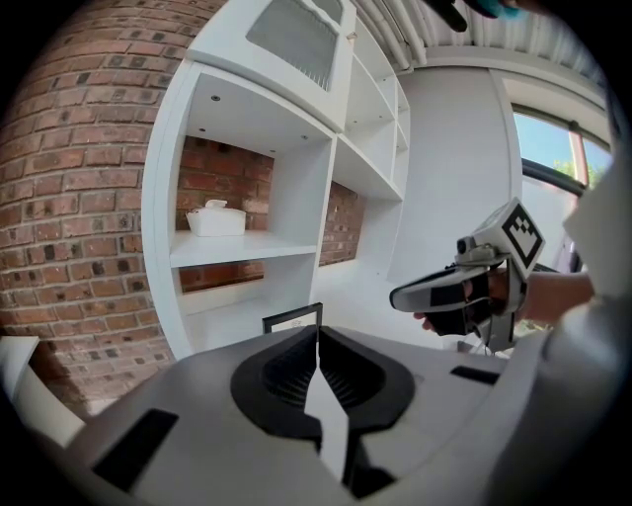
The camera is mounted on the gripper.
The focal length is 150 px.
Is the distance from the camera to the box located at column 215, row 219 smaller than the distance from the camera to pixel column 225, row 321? Yes
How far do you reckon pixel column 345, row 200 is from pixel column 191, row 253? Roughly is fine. About 89 cm
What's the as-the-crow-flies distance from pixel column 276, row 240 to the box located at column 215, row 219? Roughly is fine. About 13 cm
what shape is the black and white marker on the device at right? Square
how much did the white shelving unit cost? The photo doesn't show what the shelving unit cost, so I can't tell.
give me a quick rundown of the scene A white shelving unit stands against a red brick wall, mostly empty apart from a small white lidded container. On the right, a hand holds a gripper device with a black and white marker on it, near a window. The camera's own gripper takes up the bottom of the view.
